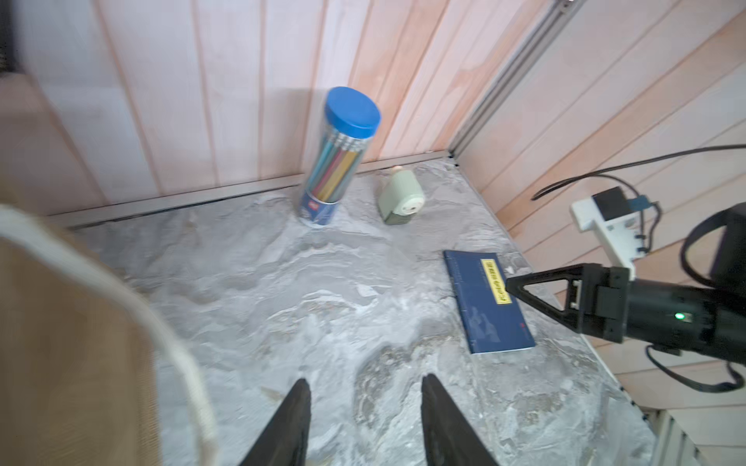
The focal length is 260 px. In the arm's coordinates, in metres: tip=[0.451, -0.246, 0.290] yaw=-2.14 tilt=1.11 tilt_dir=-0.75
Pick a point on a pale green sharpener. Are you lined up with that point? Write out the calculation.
Pale green sharpener: pixel (402, 196)
Where the gripper would land if it went straight down: (286, 418)
Offset right in the picture ≈ 0.134 m
Offset up in the picture ≈ 0.296 m
Picture right, in the arm's axes = (cos(yaw), sin(yaw)) = (cos(-2.14), sin(-2.14)) = (-0.539, -0.842)
Picture up, in the arm's axes = (-sin(yaw), cos(yaw)) = (0.842, -0.539)
Move = offset right × picture right + offset up × picture up = 0.134 × (-0.539, -0.842) + 0.296 × (0.842, -0.539) = (0.177, -0.272) m
Target = tip + move = (0.451, -0.246) + (0.177, -0.272) = (0.628, -0.518) m
Distance to move = √(0.177² + (-0.272)²) = 0.325 m
Lined up (within 0.02 m)? 0.325 ≥ 0.02, so no
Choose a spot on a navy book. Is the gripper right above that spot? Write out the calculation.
Navy book: pixel (495, 327)
Where the gripper would land if it went straight down: (286, 418)
Offset right in the picture ≈ 0.341 m
Offset up in the picture ≈ 0.131 m
Picture right, in the arm's axes = (cos(yaw), sin(yaw)) = (cos(-2.14), sin(-2.14)) = (-0.539, -0.842)
Picture up, in the arm's axes = (-sin(yaw), cos(yaw)) = (0.842, -0.539)
Move = offset right × picture right + offset up × picture up = 0.341 × (-0.539, -0.842) + 0.131 × (0.842, -0.539) = (-0.073, -0.358) m
Target = tip + move = (0.451, -0.246) + (-0.073, -0.358) = (0.378, -0.604) m
Distance to move = √((-0.073)² + (-0.358)²) = 0.365 m
Lined up (within 0.02 m)? 0.365 ≥ 0.02, so no
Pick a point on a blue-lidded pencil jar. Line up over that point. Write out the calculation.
Blue-lidded pencil jar: pixel (351, 110)
Where the gripper would land if it went straight down: (286, 418)
Offset right in the picture ≈ 0.002 m
Offset up in the picture ≈ 0.260 m
Picture right, in the arm's axes = (cos(yaw), sin(yaw)) = (cos(-2.14), sin(-2.14)) = (-0.539, -0.842)
Picture up, in the arm's axes = (-sin(yaw), cos(yaw)) = (0.842, -0.539)
Move = offset right × picture right + offset up × picture up = 0.002 × (-0.539, -0.842) + 0.260 × (0.842, -0.539) = (0.218, -0.142) m
Target = tip + move = (0.451, -0.246) + (0.218, -0.142) = (0.669, -0.388) m
Distance to move = √(0.218² + (-0.142)²) = 0.260 m
Lined up before moving (within 0.02 m)? 0.260 ≥ 0.02, so no
